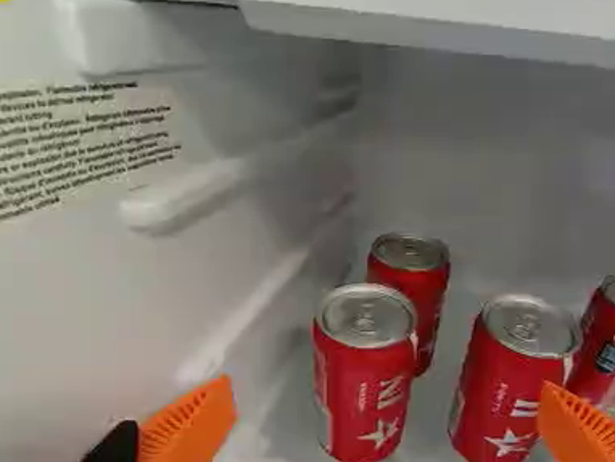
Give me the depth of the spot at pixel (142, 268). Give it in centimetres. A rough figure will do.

approx. 17 centimeters

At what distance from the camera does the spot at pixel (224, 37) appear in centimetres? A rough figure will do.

approx. 19 centimeters

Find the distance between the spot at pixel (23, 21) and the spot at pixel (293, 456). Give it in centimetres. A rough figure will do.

approx. 23 centimeters

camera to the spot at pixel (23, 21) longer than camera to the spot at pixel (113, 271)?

no

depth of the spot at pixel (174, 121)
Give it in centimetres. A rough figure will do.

approx. 17 centimeters

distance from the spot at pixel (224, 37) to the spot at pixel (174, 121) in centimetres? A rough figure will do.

approx. 5 centimeters

